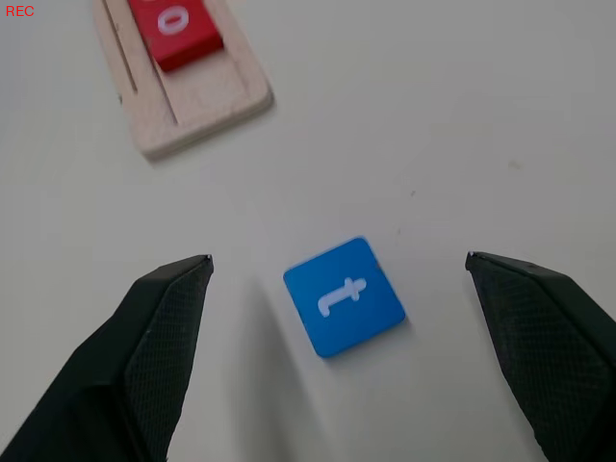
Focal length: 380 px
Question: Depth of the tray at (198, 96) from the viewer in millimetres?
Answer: 173 millimeters.

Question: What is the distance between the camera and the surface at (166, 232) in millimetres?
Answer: It's about 153 millimeters away.

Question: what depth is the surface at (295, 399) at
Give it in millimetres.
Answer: 121 millimeters.

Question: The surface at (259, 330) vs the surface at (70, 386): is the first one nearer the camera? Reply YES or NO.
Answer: NO

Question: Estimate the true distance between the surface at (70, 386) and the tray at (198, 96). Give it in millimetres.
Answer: I get 145 millimeters.

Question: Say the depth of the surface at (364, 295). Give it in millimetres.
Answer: About 121 millimeters.

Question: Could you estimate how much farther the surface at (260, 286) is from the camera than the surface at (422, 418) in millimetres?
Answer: 23 millimeters.

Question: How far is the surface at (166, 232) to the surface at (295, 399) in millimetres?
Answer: The distance is about 81 millimeters.

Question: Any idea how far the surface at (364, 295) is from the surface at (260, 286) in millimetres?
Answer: About 38 millimeters.

